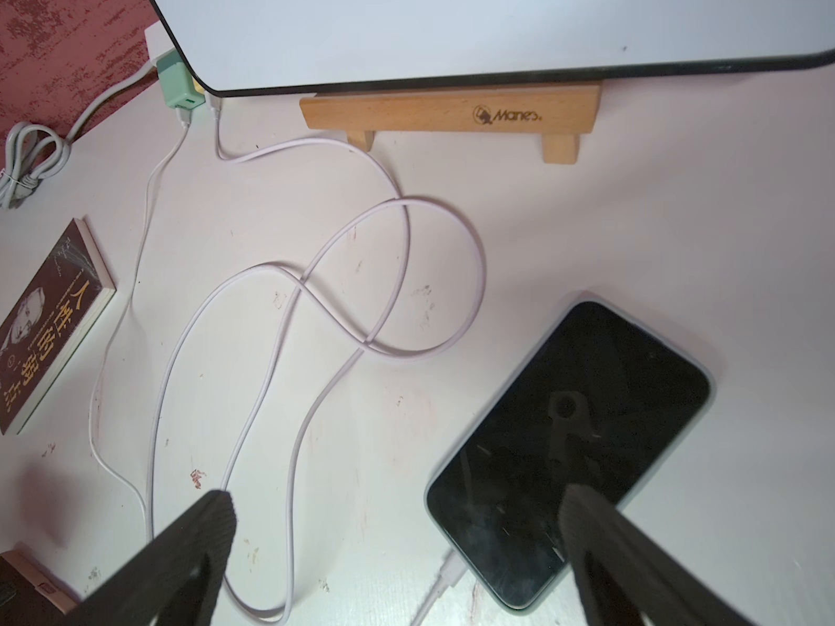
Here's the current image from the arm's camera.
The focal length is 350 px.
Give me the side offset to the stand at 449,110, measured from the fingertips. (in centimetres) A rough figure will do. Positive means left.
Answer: -3
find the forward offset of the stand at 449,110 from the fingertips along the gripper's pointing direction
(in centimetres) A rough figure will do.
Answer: 17
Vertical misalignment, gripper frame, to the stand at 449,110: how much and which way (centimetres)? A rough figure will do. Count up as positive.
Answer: 9
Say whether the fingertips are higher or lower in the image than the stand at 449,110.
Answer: lower
